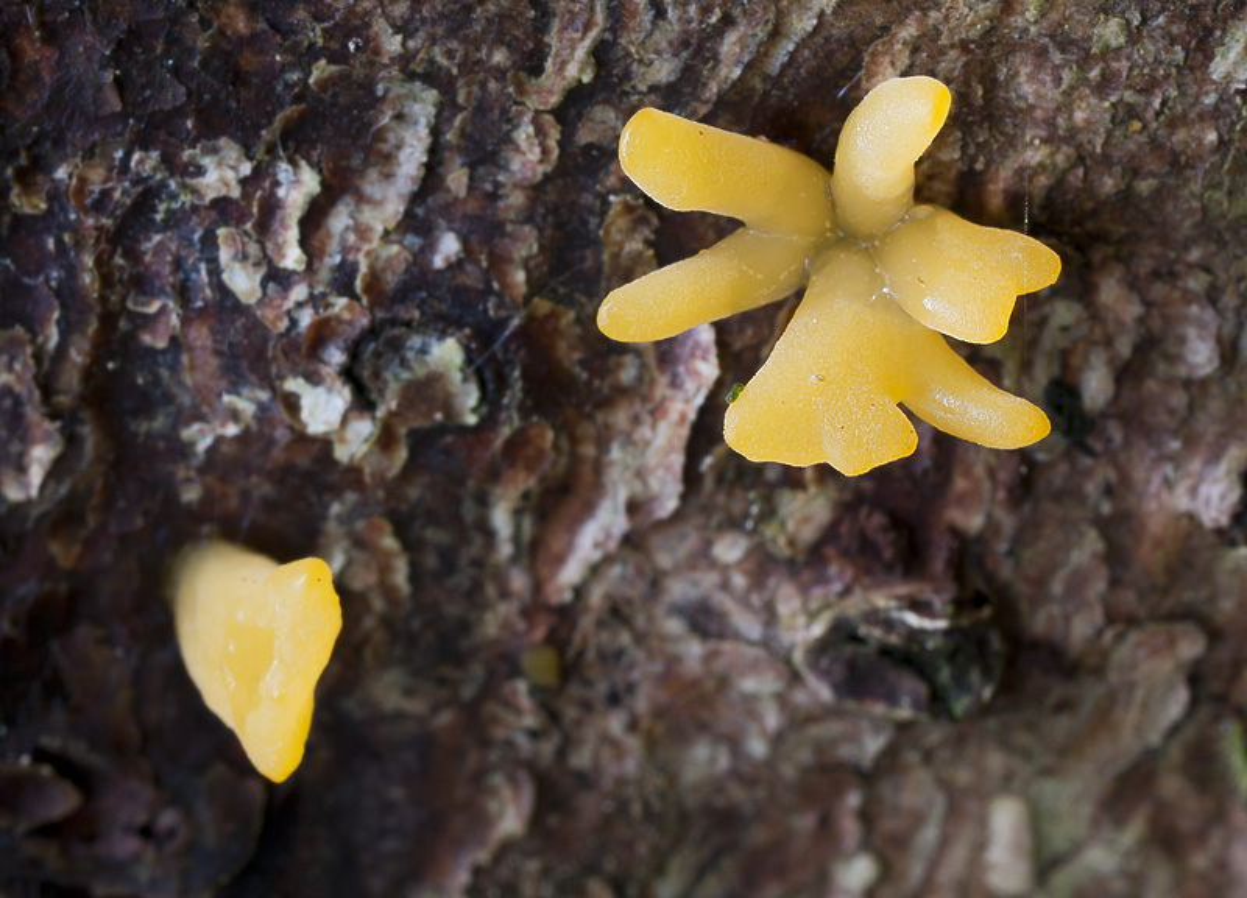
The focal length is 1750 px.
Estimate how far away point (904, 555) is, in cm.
4.8
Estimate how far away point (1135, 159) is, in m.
0.043
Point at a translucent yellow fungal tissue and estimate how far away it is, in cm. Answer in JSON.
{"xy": [844, 278], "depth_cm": 4.2}
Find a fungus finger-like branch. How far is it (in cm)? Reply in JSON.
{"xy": [830, 379], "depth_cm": 4.0}
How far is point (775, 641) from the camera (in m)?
0.050
